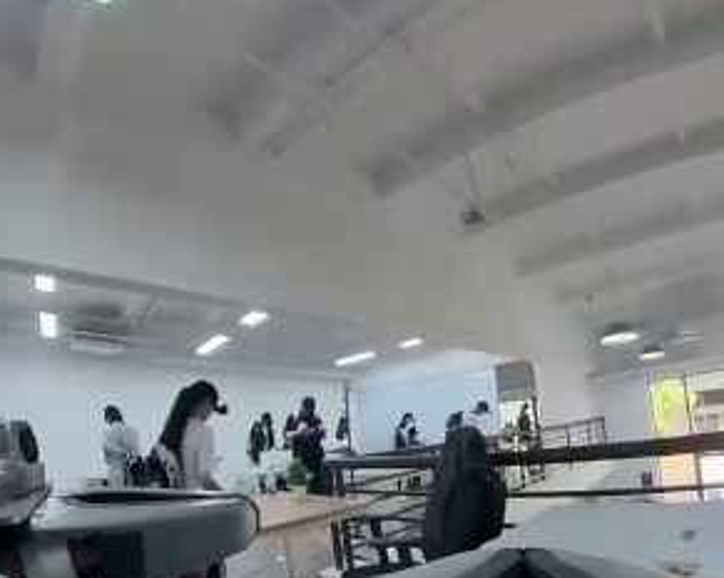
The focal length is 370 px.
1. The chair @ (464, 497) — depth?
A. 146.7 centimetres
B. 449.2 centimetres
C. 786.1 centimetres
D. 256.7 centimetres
A
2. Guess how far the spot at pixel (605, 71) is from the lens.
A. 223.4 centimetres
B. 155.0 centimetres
A
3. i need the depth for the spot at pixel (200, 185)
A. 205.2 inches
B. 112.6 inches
B
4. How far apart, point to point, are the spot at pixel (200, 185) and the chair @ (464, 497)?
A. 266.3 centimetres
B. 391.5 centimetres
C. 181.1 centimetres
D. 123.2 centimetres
A
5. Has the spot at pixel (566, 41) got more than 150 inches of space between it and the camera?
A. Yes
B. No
B
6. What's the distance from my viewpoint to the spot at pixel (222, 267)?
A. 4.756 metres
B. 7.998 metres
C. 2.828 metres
C
